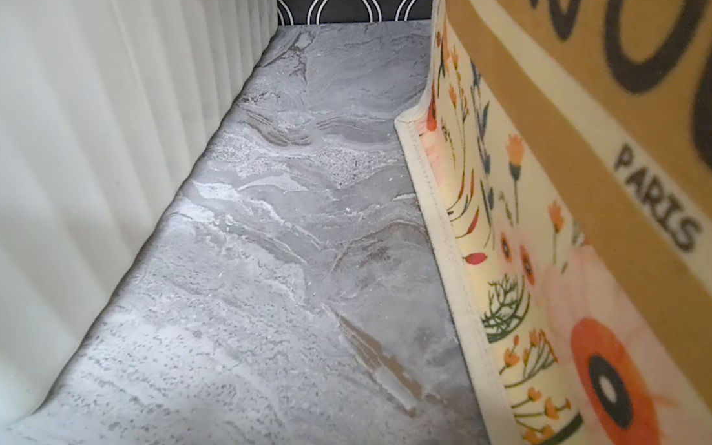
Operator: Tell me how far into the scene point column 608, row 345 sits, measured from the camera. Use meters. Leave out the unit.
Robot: 0.110
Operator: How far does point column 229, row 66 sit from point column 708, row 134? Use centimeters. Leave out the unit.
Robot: 24.4
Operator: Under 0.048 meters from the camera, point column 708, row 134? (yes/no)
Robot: no
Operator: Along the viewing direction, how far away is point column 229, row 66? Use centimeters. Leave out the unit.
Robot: 26.7
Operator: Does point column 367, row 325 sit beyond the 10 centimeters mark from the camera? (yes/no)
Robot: yes
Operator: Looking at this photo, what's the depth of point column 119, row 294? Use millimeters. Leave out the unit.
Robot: 190
